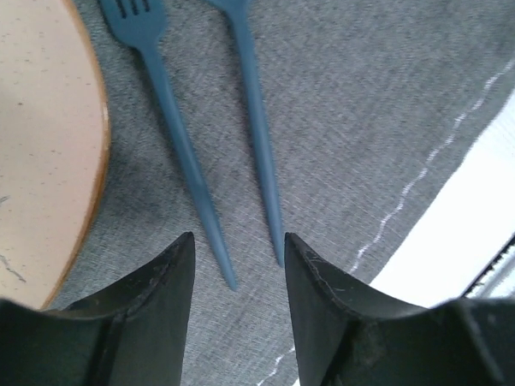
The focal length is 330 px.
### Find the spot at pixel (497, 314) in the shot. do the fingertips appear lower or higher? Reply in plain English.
In the shot, the fingertips appear higher than the spot at pixel (497, 314).

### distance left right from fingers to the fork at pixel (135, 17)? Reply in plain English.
The left/right gap between the gripper fingers and the fork at pixel (135, 17) measures 41 millimeters to the left.

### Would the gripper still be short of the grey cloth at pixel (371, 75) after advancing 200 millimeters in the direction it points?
nope

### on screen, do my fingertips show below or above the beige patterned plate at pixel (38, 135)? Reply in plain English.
The fingertips appear below the beige patterned plate at pixel (38, 135) in the photo.

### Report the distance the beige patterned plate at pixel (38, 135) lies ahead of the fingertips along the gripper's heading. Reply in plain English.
Depth-wise, along the approach, the beige patterned plate lies in front of the fingers by 19 millimeters.

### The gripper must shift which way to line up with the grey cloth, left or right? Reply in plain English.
In the photo, the grey cloth is found to the right of the gripper.

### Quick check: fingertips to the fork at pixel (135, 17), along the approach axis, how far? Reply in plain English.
Along where the gripper points, the separation between its tips and the fork at pixel (135, 17) is 59 millimeters.

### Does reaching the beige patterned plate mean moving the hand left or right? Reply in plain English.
In this image, the beige patterned plate sits on the gripper's left.

